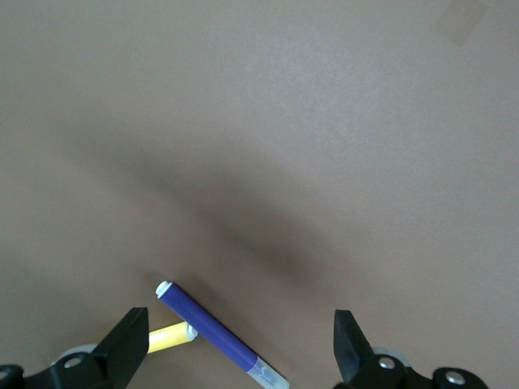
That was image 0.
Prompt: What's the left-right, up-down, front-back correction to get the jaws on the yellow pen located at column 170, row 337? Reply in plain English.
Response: That's 0.063 m left, 0.056 m down and 0.080 m forward.

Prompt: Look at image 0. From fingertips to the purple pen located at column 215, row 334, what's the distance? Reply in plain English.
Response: I'd put it at 0.097 m.

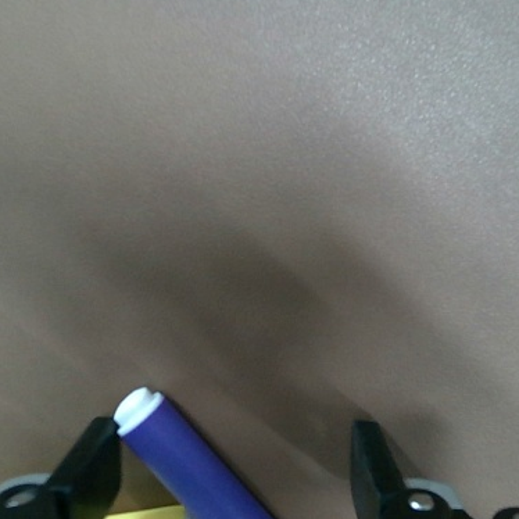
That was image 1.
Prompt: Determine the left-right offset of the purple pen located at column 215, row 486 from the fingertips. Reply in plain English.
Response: Just about 0.004 m left.

